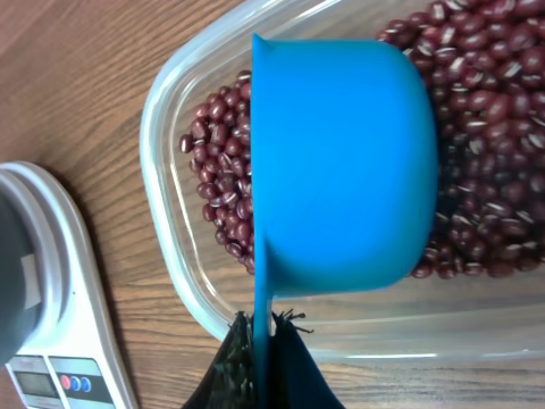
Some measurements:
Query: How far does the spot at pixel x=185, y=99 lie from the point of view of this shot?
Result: ~0.140 m
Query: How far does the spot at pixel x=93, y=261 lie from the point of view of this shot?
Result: ~0.276 m
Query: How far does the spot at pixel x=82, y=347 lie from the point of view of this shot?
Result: ~0.276 m
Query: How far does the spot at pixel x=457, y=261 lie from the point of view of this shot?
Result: ~0.126 m
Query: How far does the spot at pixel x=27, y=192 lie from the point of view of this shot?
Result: ~0.263 m
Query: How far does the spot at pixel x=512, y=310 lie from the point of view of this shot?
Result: ~0.154 m
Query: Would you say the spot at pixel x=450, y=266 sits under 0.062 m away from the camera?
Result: no
